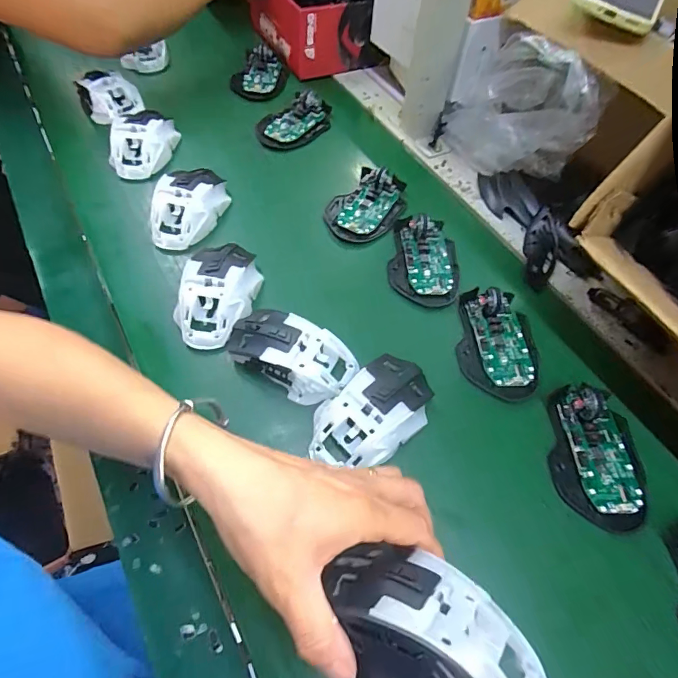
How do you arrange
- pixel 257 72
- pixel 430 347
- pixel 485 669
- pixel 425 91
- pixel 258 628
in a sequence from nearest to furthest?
1. pixel 485 669
2. pixel 258 628
3. pixel 430 347
4. pixel 425 91
5. pixel 257 72

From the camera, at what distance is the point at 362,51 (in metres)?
0.641

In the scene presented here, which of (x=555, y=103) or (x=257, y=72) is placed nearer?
(x=555, y=103)

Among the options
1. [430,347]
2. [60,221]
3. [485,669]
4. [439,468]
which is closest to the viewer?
[485,669]

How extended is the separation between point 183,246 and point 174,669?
14.17 inches

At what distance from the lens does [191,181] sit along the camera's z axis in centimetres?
46.7

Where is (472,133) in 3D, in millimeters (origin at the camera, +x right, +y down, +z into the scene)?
(167, -257, 542)

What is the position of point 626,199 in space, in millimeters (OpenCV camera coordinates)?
(225, -109, 341)

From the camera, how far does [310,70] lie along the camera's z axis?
660 mm

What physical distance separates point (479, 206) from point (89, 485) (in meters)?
0.732

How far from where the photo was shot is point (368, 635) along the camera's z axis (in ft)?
0.655

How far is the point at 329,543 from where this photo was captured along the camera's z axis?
8.29 inches

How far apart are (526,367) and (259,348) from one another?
0.239 m

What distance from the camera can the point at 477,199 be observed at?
0.526 m

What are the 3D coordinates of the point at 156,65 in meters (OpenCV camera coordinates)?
(-0.264, -0.395, 0.628)

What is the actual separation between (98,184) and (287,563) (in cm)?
49.1

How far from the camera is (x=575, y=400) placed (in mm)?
366

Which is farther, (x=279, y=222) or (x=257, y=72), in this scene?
(x=257, y=72)

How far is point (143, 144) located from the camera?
0.508 metres

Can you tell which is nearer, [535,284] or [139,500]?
[139,500]

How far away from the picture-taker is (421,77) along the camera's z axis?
1.750 feet

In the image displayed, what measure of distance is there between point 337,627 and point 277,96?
25.19 inches

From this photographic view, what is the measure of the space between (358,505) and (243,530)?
0.057 m
